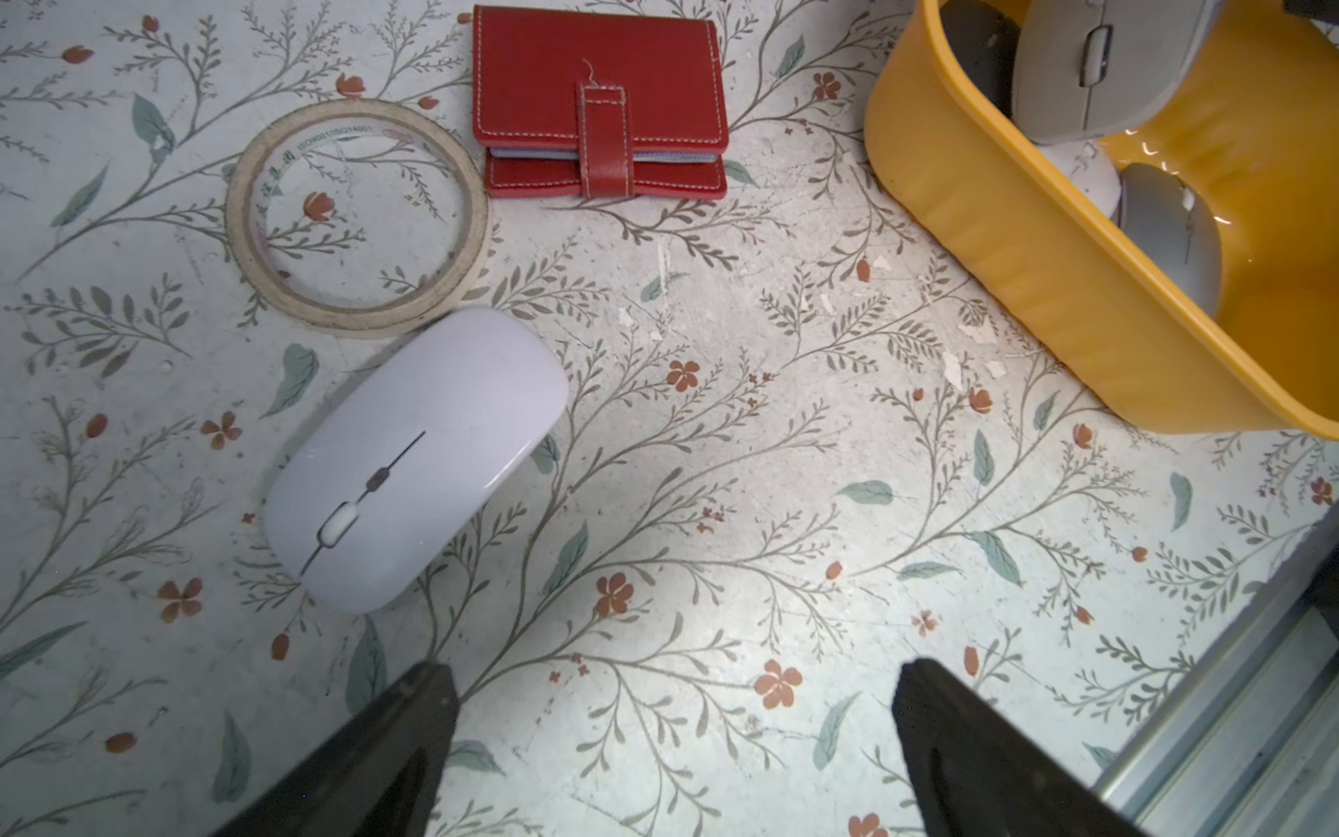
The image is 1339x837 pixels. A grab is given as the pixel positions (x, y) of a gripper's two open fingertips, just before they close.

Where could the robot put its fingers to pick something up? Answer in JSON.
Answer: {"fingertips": [[354, 376], [513, 526]]}

